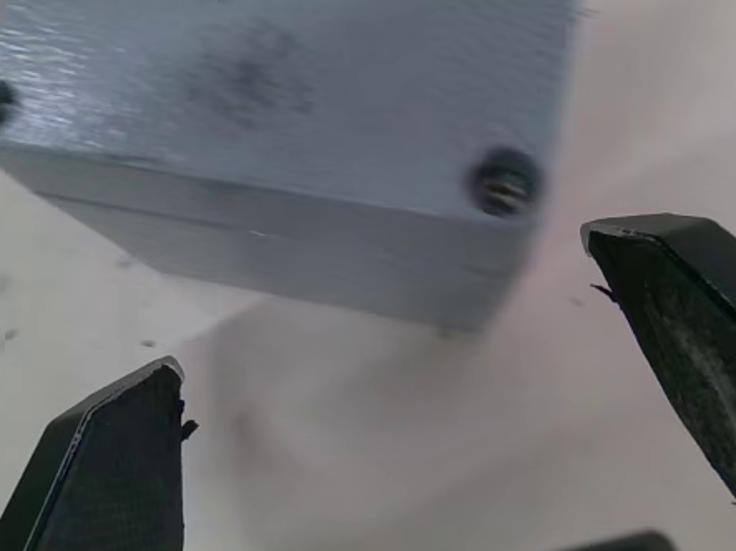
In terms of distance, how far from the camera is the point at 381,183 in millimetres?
75

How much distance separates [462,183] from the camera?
7.5cm

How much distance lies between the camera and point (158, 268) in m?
0.13

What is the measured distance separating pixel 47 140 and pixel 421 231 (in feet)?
0.16

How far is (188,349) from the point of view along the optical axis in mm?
129

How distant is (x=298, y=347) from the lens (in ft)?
0.41

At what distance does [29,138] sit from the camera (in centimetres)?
7.9

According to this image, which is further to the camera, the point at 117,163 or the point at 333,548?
the point at 333,548

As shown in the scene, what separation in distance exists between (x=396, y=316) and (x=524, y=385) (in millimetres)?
26

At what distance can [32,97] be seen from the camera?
8.1 centimetres

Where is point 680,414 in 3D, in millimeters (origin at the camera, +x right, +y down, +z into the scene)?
(41, 18, 89)

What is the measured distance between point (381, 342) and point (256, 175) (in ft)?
0.18

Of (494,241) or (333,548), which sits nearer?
(494,241)

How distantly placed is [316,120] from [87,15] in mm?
35

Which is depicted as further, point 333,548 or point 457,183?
point 333,548

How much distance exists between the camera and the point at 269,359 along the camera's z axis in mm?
126

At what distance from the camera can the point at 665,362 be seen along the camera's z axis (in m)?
0.09

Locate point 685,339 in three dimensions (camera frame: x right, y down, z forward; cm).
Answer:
(3.9, 0.8, 8.1)

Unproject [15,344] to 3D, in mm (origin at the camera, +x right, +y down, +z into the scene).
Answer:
(-74, 14, 131)

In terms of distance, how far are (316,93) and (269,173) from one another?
0.01 metres
